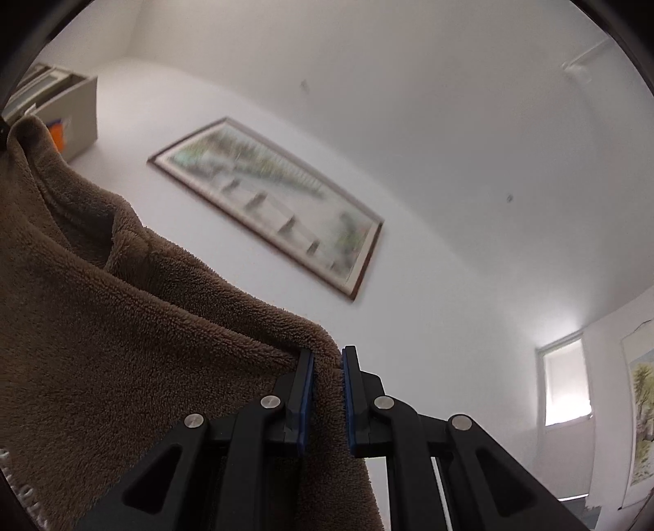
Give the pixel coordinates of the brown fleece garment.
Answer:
(135, 347)

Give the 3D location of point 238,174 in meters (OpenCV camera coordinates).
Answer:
(-0.519, -0.619, 1.276)

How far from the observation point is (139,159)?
959 mm

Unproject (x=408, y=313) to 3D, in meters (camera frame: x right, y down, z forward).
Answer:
(0.454, 0.168, 1.416)

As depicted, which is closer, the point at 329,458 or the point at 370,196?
the point at 329,458

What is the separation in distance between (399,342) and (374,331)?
0.165m

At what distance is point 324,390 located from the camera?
106mm

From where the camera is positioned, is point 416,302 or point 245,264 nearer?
point 245,264

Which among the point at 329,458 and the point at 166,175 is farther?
the point at 166,175

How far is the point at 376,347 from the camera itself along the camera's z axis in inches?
46.54

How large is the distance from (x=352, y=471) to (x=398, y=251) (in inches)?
64.65

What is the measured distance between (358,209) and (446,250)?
91.0cm

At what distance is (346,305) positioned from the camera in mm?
1220

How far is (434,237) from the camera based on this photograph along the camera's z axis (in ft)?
6.537

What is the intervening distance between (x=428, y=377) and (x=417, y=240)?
1023 mm

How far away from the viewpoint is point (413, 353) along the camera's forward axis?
1.282 metres

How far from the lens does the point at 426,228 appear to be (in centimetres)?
200.4

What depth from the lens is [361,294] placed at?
4.257ft
